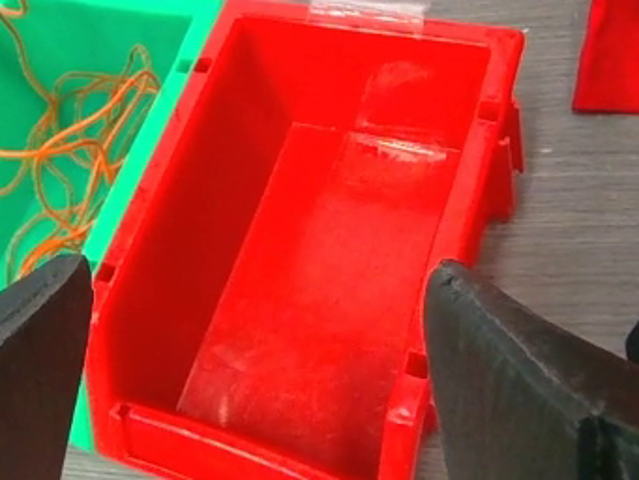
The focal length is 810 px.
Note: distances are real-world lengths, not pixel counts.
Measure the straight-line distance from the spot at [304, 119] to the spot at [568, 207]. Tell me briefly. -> Looks like 12.2 centimetres.
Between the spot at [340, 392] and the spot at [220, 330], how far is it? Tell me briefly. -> About 5.9 centimetres.
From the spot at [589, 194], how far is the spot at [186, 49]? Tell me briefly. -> 17.2 centimetres or so.
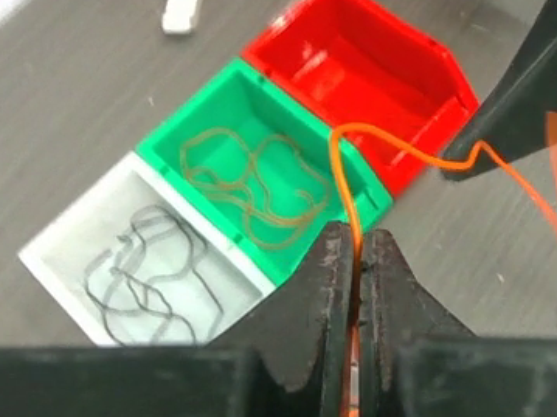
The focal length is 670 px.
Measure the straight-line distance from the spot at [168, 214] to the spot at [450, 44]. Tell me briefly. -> Looks like 31.9 centimetres.
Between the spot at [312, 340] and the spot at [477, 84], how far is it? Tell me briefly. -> About 59.0 centimetres.
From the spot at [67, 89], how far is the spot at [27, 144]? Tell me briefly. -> 6.9 centimetres or so.
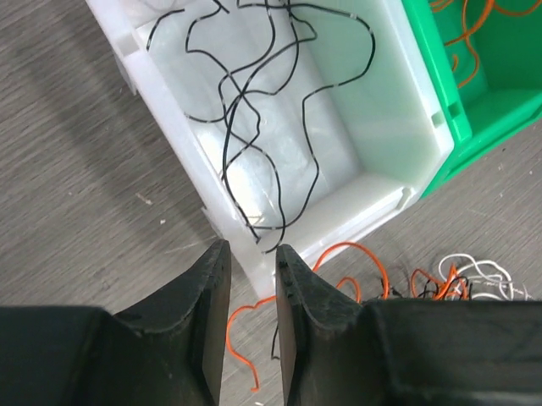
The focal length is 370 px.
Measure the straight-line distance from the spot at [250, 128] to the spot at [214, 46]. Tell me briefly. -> Looks like 5.1 centimetres.
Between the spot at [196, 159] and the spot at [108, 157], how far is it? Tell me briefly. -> About 8.9 centimetres.
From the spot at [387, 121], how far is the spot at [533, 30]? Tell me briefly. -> 14.6 centimetres or so.
